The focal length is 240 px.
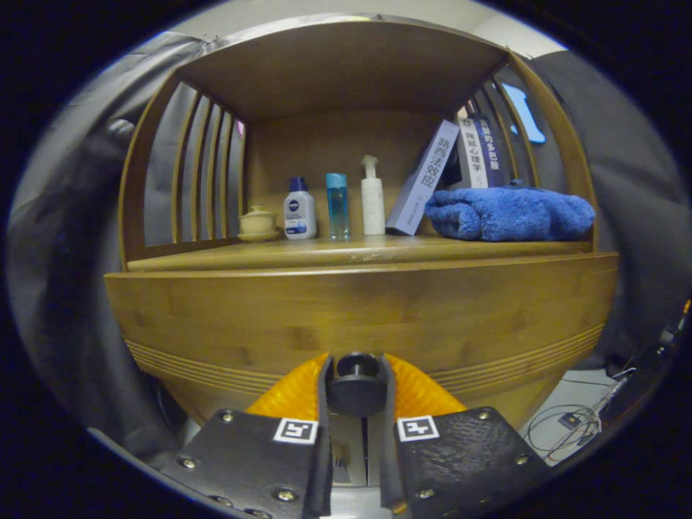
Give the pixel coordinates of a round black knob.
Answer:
(357,375)

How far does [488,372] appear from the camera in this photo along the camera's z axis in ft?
0.501

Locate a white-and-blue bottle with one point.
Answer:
[298, 210]

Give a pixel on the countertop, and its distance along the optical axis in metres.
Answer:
(352, 251), 0.162 metres

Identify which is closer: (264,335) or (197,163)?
(264,335)

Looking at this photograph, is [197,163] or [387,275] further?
[197,163]

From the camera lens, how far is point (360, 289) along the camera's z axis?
0.151 meters

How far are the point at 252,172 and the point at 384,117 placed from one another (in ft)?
1.193

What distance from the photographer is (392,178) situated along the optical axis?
50.7cm

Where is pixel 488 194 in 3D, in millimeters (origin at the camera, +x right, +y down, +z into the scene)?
(130, -70, 181)

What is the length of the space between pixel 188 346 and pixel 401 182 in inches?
20.72

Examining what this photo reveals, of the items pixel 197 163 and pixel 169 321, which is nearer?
pixel 169 321

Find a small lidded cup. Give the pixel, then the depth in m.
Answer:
(257, 223), 0.440 m

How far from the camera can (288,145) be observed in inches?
20.03

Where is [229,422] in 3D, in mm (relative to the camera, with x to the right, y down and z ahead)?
(-45, 69, 59)

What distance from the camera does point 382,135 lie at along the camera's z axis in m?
0.493

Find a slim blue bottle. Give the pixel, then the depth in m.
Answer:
[338,205], 0.451 m

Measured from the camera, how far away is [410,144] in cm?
49.1

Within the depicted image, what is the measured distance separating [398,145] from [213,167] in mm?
414

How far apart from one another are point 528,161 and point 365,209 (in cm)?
32.8

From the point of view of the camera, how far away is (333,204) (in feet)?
1.478

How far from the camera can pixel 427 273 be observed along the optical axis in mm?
148

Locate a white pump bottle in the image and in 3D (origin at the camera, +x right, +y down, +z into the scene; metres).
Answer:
[372,196], at (0.052, -0.145, 0.457)
